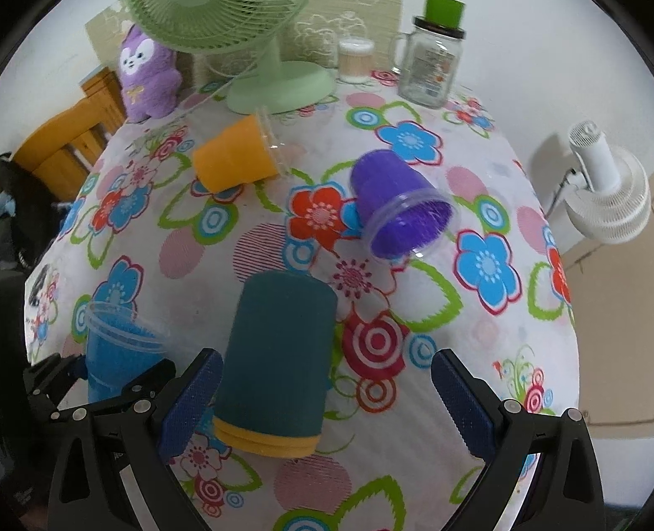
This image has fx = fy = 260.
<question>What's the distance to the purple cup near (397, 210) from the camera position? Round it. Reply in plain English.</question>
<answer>From the lens, the purple cup near (397, 210) is about 15 cm away.</answer>
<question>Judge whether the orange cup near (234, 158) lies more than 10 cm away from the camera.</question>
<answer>yep</answer>
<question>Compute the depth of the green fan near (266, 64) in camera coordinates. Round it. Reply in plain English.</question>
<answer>In this image, the depth of the green fan near (266, 64) is roughly 28 cm.</answer>
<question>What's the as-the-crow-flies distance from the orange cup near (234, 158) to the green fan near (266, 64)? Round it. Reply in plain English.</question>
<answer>distance from the orange cup near (234, 158) to the green fan near (266, 64) is roughly 22 cm</answer>
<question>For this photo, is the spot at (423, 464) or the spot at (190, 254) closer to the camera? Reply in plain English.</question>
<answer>Comparing the spot at (423, 464) and the spot at (190, 254), the smaller distance from the camera belongs to the spot at (423, 464).</answer>
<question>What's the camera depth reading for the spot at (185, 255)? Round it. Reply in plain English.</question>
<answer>The spot at (185, 255) sits 22 cm from the camera.</answer>
